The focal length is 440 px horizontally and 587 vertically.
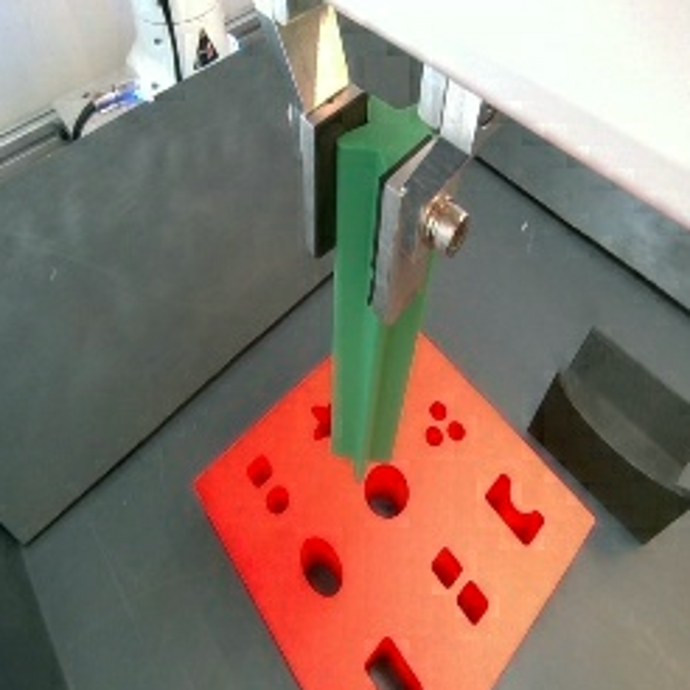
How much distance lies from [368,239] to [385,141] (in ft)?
0.078

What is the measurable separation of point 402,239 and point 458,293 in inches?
16.44

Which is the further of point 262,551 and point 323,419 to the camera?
point 323,419

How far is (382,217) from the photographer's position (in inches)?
4.72

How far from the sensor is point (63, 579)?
363mm

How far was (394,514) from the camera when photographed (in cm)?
38.9

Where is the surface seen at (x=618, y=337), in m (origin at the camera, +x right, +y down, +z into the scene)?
(0.305, -0.006, 0.494)

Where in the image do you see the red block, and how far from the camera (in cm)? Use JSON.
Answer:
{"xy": [408, 523], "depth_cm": 34.3}

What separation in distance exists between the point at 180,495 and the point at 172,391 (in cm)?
7.9

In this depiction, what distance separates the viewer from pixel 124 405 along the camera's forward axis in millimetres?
409

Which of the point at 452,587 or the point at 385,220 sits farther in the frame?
the point at 452,587

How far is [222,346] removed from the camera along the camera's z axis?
18.01 inches

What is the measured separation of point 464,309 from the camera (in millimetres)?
510

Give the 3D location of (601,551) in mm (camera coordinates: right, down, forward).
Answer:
(224, 135, 384)

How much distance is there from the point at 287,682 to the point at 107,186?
35.5 centimetres

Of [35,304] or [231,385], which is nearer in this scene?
[35,304]

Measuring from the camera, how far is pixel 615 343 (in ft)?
1.608

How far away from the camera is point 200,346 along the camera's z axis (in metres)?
0.445
